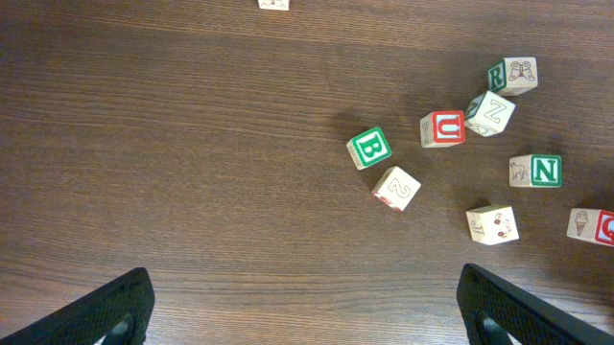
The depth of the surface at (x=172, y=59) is 0.324 m.
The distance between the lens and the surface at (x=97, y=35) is 0.324 m.
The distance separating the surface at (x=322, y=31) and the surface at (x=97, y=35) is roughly 0.238 m.
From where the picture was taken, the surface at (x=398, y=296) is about 0.311 m away.
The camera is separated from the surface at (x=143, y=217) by 0.312 m.
